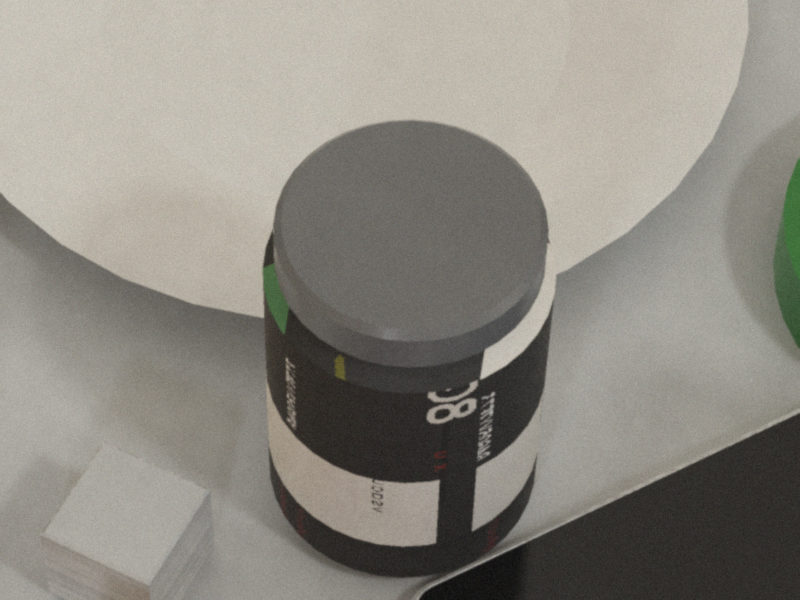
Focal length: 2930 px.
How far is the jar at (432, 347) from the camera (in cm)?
73.5
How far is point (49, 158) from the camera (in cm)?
84.6
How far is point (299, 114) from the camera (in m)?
0.87
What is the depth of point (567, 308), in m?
0.84
